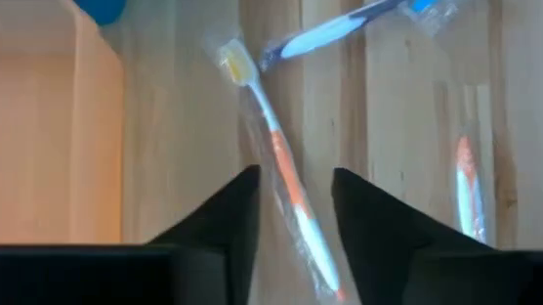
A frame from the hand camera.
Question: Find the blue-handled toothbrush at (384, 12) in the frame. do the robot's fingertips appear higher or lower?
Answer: In the frame, the robot's fingertips appear lower than the blue-handled toothbrush at (384, 12).

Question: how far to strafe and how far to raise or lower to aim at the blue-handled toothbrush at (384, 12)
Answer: Getting the TCP in line with the blue-handled toothbrush at (384, 12) takes 70 mm to the right and 59 mm up.

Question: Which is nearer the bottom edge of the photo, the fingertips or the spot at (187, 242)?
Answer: The spot at (187, 242) is closer to the bottom edge than the fingertips.

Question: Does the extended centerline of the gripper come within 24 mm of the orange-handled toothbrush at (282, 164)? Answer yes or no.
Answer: No

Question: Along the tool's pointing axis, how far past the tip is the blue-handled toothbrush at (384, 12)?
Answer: Counting only the direction the gripper points, the blue-handled toothbrush at (384, 12) is ahead of the jaw tips by 142 mm.

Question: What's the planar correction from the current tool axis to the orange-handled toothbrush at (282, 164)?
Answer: The alignment correction needed for the orange-handled toothbrush at (282, 164) in the tool frame is 2 mm to the left and 39 mm down.

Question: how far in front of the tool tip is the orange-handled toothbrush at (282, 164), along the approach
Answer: The forward offset of the orange-handled toothbrush at (282, 164) from the gripper's fingertips along the gripper's pointing direction is 99 mm.

